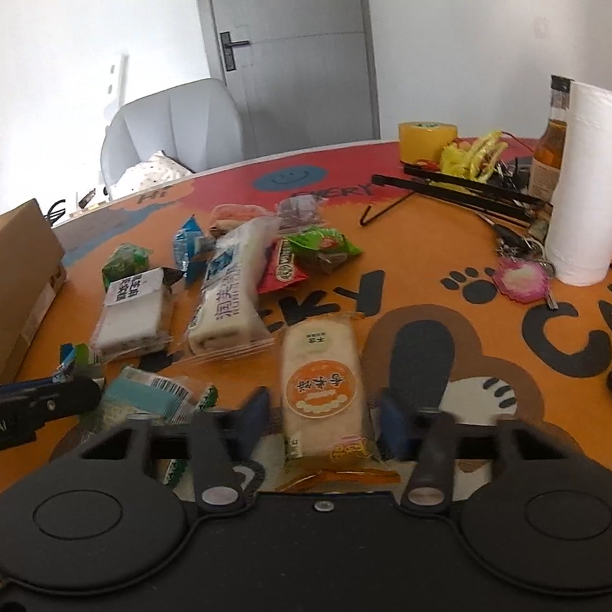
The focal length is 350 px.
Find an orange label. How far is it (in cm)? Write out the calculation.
Pixel: (320, 390)
Edge pixels: (285, 395), (355, 381)
Size in the image = sqrt((355 - 285)^2 + (395 - 381)^2) = 71 px
Physical size ≈ 2.8 cm
Distance from the camera = focal length * physical size / size in the image = 350 * 2.8 / 71 = 13.8 cm
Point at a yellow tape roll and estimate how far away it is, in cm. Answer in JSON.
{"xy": [422, 141], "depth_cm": 40.1}
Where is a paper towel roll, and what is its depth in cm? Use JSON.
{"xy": [590, 200], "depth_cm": 17.7}
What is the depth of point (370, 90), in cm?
170.8
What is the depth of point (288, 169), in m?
0.468
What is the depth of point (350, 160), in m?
0.469
